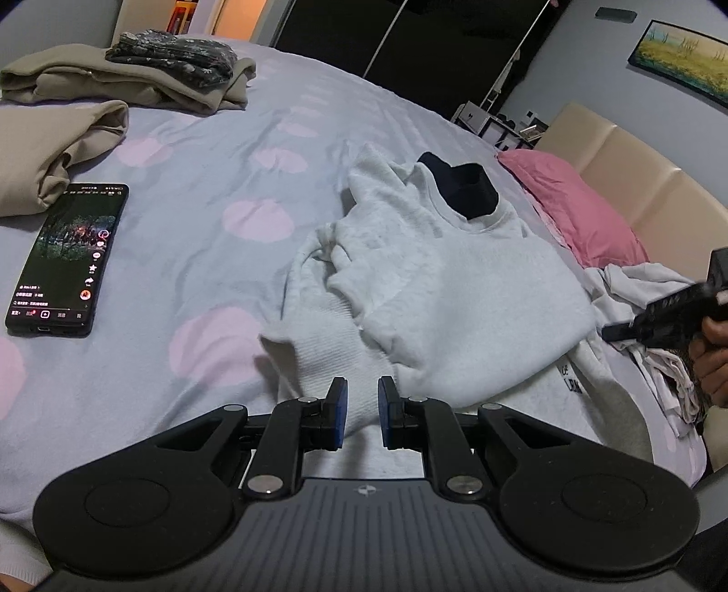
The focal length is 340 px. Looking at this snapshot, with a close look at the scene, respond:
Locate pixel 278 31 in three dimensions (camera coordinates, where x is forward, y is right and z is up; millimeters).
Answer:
(1695, -597, 1849)

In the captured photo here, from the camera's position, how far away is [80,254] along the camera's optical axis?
0.19 metres

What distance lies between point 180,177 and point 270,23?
221.7 centimetres

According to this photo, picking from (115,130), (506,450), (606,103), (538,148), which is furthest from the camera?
(538,148)

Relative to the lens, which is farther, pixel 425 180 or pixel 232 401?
pixel 425 180

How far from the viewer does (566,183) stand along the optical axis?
0.98m

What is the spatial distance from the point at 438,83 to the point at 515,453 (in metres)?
2.58

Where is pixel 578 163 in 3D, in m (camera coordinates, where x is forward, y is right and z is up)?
(1.298, 1.022, 0.672)

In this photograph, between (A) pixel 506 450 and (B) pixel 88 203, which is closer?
(A) pixel 506 450

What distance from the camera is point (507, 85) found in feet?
6.62

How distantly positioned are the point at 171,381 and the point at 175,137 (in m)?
0.34

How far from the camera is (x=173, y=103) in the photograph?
39.1 centimetres

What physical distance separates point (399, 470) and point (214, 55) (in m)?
0.60

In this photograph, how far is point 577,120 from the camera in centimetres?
133.1

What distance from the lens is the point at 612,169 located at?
1.10 m

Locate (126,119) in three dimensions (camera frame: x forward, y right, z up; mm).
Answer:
(283, -287, 220)

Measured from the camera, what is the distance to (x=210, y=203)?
298 mm

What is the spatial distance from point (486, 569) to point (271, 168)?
1.418ft

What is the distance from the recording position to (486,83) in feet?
6.60

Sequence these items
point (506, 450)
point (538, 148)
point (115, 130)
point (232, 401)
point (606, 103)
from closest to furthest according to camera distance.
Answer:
point (506, 450) < point (232, 401) < point (115, 130) < point (606, 103) < point (538, 148)

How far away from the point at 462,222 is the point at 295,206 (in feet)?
0.90

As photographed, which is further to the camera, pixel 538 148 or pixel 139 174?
pixel 538 148

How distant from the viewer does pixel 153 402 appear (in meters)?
0.16
